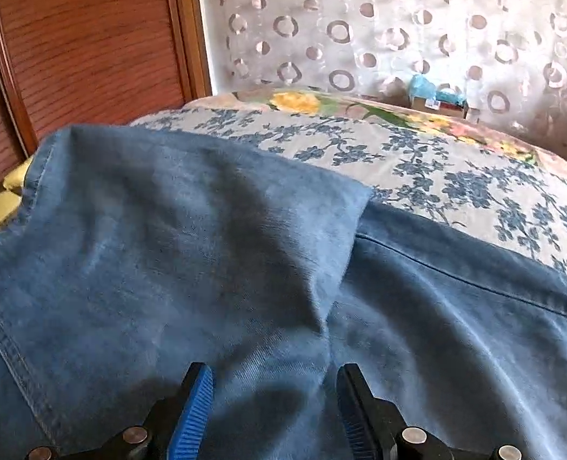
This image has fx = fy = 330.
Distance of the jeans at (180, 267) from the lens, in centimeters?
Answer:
approximately 18.1cm
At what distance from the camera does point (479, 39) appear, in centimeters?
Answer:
approximately 143.2cm
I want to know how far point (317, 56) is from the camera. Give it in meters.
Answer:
approximately 1.866m
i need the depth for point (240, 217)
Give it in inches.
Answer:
approximately 7.6in
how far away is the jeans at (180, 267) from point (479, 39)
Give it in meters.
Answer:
approximately 2.007m
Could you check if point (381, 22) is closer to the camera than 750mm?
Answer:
no
